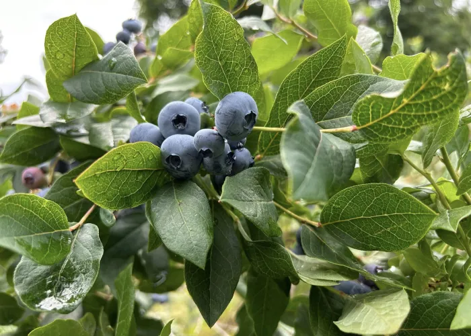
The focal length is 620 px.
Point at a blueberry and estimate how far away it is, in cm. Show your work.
Position in the image: (236, 115)
Edge pixels: (227, 139), (244, 92)
Span in pixels = √((244 - 227)² + (139 - 92)²) = 50 px
Physical span ≈ 1.7 cm
Depth = focal length × physical span / span in pixels = 620 × 1.7 / 50 = 21.1 cm
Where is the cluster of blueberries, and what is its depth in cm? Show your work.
Position in the image: (204, 140)
Edge pixels: (130, 142), (250, 131)
Span in pixels = √((250 - 130)² + (142 - 131)²) = 121 px
Physical span ≈ 4.3 cm
Depth = focal length × physical span / span in pixels = 620 × 4.3 / 121 = 22.0 cm
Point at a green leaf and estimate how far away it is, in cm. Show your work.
Position in the image: (216, 271)
Edge pixels: (208, 324), (228, 216)
Span in pixels = √((228 - 208)² + (324 - 216)²) = 110 px
Physical span ≈ 4.2 cm
Depth = focal length × physical span / span in pixels = 620 × 4.2 / 110 = 23.7 cm
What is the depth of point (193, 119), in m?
0.230
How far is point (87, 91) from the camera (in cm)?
25.1
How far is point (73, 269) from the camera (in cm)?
22.1
